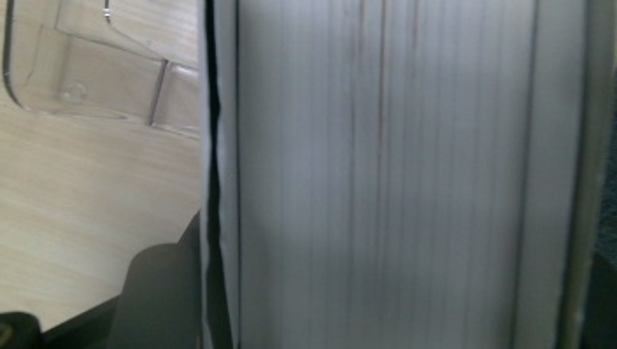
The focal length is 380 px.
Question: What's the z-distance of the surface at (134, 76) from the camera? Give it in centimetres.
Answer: In camera coordinates, the surface at (134, 76) has a depth of 25.9cm.

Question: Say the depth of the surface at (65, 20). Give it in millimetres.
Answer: The range from the camera to the surface at (65, 20) is 258mm.

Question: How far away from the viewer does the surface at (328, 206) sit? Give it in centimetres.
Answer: The estimated depth of the surface at (328, 206) from the camera is 6.4cm.

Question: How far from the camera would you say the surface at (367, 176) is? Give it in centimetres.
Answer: From where the picture was taken, the surface at (367, 176) is about 6.2cm away.

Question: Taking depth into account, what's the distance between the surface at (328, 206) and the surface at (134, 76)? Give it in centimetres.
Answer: Between the surface at (328, 206) and the surface at (134, 76), the distance is 24.2cm.

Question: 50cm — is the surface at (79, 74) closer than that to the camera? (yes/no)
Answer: yes

